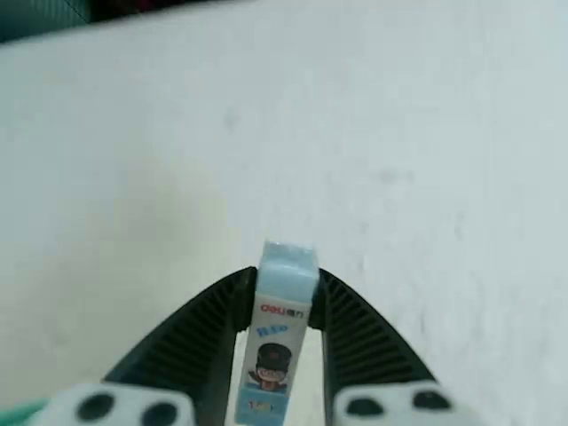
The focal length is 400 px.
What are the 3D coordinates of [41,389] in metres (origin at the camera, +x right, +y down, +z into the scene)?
(-0.201, 0.140, 0.318)

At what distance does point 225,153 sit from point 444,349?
0.215 m

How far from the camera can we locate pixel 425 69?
0.972ft

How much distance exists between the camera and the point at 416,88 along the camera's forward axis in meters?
0.297

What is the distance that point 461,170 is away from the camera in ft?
0.947

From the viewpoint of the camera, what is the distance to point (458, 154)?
289 millimetres

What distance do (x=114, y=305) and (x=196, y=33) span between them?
8.93 inches

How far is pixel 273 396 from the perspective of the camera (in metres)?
0.140

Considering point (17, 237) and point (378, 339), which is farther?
point (17, 237)

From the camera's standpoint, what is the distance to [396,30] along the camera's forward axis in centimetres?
30.0

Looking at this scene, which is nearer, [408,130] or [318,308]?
[318,308]

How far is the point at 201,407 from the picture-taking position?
0.080 m

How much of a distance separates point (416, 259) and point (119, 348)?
236 mm

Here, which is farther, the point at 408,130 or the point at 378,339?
the point at 408,130

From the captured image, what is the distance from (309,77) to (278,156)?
6.5 centimetres

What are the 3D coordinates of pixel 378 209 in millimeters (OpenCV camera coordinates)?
(63, -2, 295)

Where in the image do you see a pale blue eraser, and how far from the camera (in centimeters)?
(282, 333), 12.9 centimeters

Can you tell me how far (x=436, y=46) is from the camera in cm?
29.6
